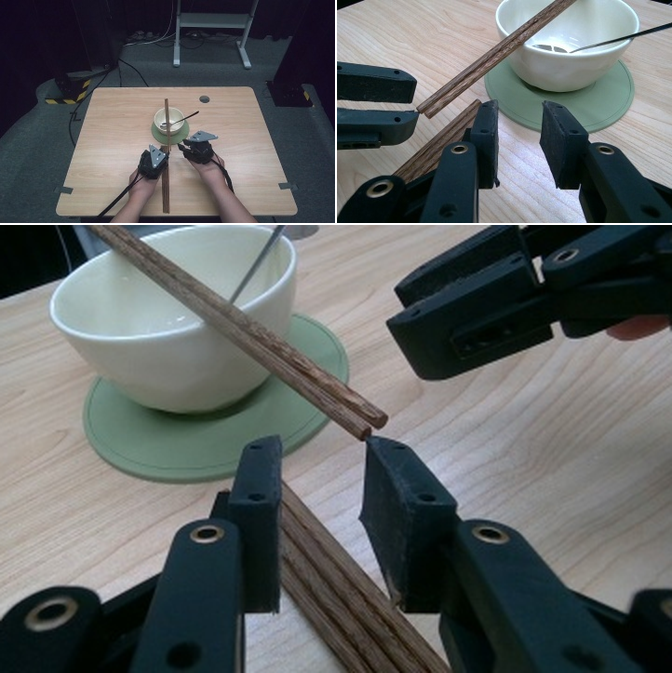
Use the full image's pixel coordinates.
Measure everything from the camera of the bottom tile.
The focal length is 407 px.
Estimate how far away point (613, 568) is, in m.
0.145
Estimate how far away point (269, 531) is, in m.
0.077
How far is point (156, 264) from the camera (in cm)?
19.0
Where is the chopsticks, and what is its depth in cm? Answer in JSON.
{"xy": [244, 324], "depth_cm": 14.4}
